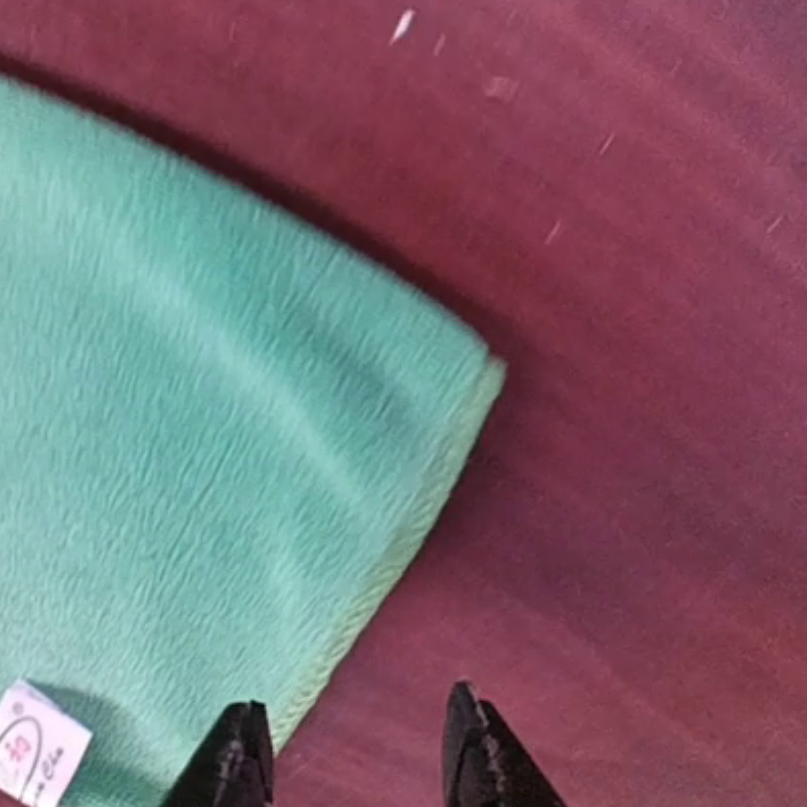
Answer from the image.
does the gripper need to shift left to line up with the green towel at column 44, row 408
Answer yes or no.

yes

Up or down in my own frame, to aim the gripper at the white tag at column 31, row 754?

down

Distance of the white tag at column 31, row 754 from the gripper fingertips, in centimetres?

approximately 10.8 cm

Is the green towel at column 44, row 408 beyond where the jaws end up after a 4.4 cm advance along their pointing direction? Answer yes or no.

yes

